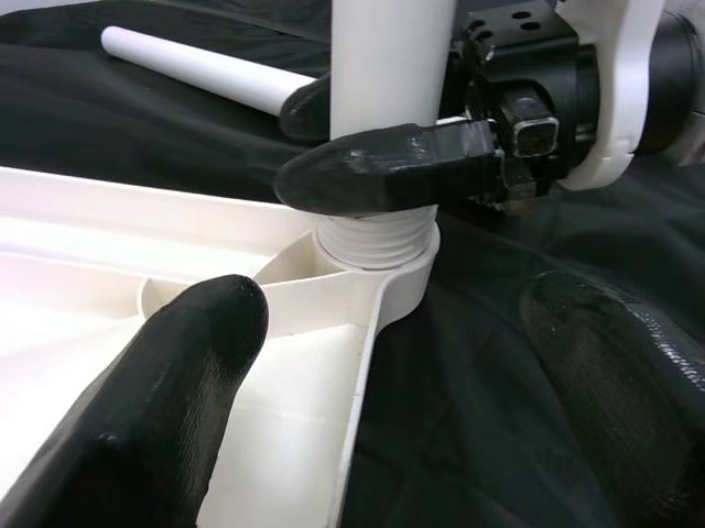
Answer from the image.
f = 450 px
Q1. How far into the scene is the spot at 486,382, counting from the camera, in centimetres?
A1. 18.8

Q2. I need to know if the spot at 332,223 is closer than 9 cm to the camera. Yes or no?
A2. no

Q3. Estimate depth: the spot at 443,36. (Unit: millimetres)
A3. 128

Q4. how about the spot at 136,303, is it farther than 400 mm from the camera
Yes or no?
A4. no

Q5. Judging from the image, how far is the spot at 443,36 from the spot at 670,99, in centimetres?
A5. 7.1

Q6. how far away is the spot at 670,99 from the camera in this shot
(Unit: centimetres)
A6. 13.3

